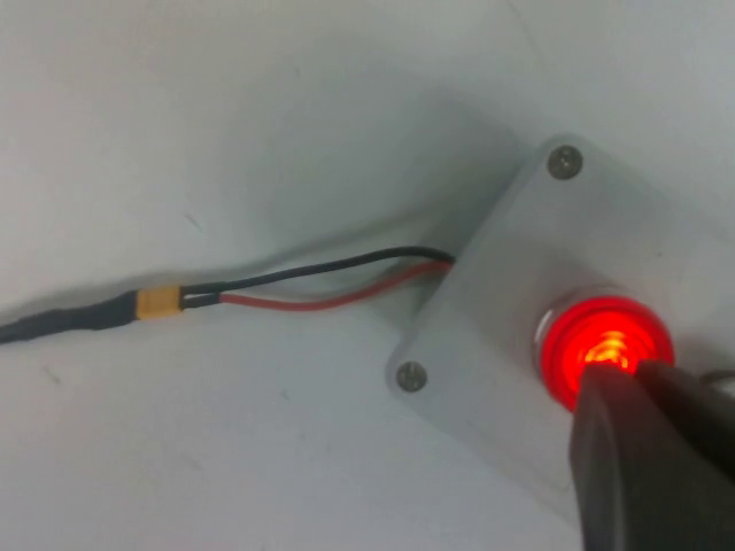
depth margin the spot at 590,32 over the button seen at 598,340: 7 centimeters
depth of the spot at 523,474: 17 centimeters
camera-to-spot at 131,355 distance: 25 centimeters
Euclidean distance the spot at 130,413 to the button seen at 598,340: 18 centimeters
